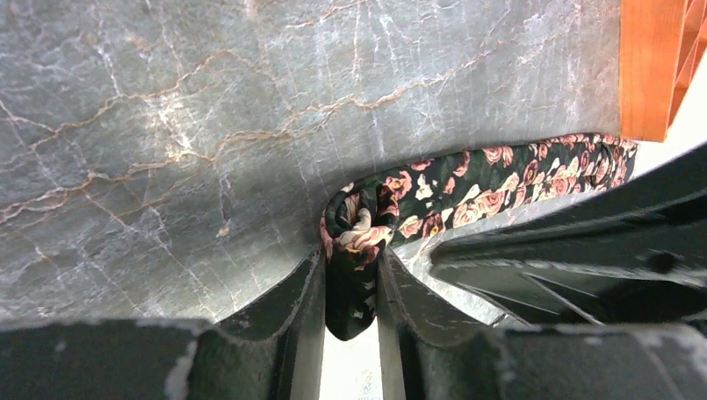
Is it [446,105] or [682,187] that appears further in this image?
[446,105]

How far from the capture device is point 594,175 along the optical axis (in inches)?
15.21

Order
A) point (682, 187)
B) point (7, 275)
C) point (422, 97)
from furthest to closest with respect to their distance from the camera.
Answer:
point (422, 97), point (682, 187), point (7, 275)

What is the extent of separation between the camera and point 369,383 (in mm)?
227

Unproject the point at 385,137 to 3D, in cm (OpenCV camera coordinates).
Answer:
(1.5, -2.9, 17.7)

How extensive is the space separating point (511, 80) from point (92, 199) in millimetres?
239

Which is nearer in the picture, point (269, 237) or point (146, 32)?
point (146, 32)

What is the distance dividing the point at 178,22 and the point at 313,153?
0.210 feet

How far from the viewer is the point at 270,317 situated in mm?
77

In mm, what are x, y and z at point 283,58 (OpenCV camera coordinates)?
(-24, -49, 131)

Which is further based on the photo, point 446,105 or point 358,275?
point 446,105

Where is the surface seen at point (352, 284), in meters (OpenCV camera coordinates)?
(0.000, 0.028, 0.127)

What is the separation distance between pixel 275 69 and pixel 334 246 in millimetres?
63

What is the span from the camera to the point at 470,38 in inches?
7.99

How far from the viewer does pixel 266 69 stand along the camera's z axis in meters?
0.127

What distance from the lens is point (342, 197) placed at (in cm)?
14.7

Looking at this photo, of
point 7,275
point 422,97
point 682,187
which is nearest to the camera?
point 7,275

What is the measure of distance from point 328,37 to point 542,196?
0.808ft

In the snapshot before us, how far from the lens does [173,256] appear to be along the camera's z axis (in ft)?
0.402

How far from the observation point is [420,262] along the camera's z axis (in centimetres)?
22.8

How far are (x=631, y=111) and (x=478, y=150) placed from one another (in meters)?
0.346

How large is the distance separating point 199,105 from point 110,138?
0.086 feet

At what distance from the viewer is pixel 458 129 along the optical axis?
21.9 cm
